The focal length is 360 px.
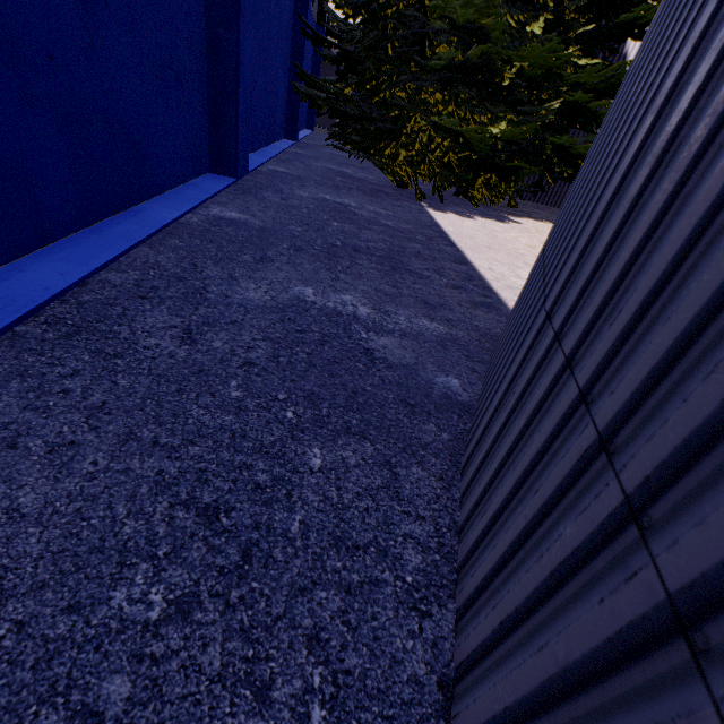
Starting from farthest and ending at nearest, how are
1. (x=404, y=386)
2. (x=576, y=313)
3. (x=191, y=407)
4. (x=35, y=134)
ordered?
(x=35, y=134) > (x=404, y=386) > (x=191, y=407) > (x=576, y=313)

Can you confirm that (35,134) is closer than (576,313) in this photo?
No

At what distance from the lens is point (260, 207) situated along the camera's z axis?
560 cm

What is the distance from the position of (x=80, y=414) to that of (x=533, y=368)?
2.09 m

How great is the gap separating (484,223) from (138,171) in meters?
7.11

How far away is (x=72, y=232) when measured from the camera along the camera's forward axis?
3303mm

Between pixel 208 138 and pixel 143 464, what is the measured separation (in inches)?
262

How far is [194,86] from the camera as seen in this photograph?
17.8 ft

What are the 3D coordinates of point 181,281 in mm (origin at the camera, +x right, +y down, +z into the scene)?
(-1552, -696, 3113)

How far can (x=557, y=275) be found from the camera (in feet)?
5.06

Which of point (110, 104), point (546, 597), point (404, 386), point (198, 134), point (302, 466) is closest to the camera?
point (546, 597)

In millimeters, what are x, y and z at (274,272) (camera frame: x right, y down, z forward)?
(-892, -915, 3682)

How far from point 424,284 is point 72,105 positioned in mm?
3647

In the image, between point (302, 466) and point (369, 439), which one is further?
point (369, 439)

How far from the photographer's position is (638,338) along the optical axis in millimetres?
822

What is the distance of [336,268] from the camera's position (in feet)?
13.5

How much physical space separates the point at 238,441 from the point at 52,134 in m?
3.09

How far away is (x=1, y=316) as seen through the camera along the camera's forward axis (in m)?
2.18

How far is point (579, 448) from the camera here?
36.0 inches

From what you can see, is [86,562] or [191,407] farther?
[191,407]

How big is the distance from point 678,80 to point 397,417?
1799 millimetres

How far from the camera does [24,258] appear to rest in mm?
2791

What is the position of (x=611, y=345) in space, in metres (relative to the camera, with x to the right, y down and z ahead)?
(0.64, -0.04, 0.92)
